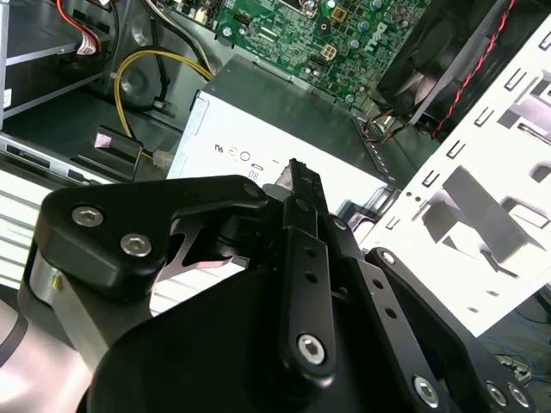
Range to the point at (504, 218)? In inches, please. 11.7
Is the point at (464, 366) less than 2 inches away from where the picture was taken? (yes/no) No
So how far is the point at (128, 292) from the point at (269, 354)? In inches, please. 1.3
The point at (116, 24) and the point at (269, 354): which one is nearer to the camera? point at (269, 354)
Depth reading at the point at (370, 272)? In inches, please. 3.9
